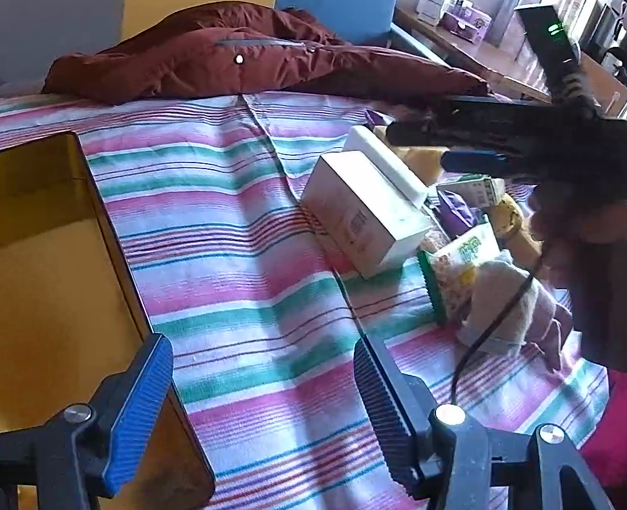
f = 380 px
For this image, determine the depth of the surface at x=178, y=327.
22.1 centimetres.
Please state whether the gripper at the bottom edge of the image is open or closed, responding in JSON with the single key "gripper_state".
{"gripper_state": "open"}
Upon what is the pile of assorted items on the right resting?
A striped cloth.
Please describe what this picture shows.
The picture shows a surface covered with a striped cloth, holding a pile of boxes, packets and fabric items, with a dark red padded garment at the back, a brown container on the left, gripper jaws at the bottom edge and another dark device held by a hand on the right.
